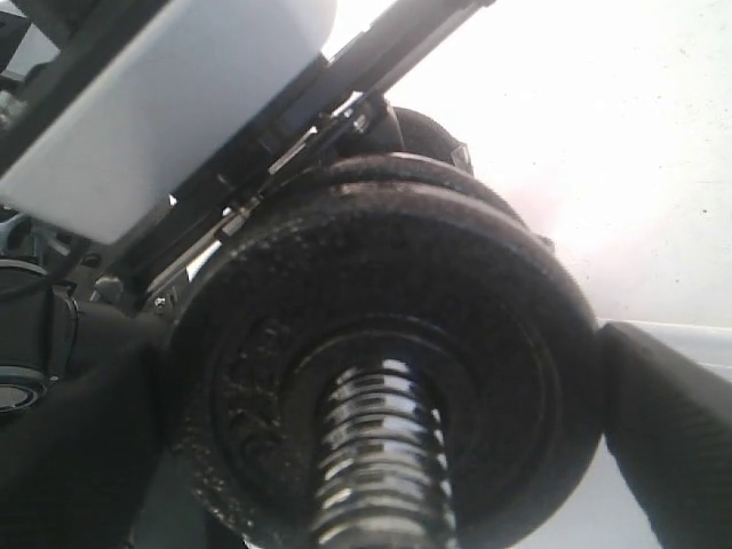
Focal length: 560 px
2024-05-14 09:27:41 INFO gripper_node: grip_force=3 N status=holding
Operator: Estimate the camera's range to the black plate at pixel column 458, row 287.
Robot: 9 cm.
Operator: In this picture, how far from the camera is point column 366, row 340?
Robot: 10 cm.
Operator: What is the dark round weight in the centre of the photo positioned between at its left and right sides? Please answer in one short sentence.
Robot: It is between two dark, blurry gripper fingers.
Operator: closer one? point column 464, row 329 / point column 444, row 70
Robot: Point column 464, row 329.
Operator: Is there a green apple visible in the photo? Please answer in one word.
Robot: No
Operator: Work out how far the black plate at pixel column 458, row 287 is from point column 630, row 24.
Robot: 32 cm.
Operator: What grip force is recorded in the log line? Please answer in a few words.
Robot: 3 N
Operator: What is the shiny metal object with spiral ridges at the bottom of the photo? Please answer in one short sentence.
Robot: It is the threaded end of a metal bar.
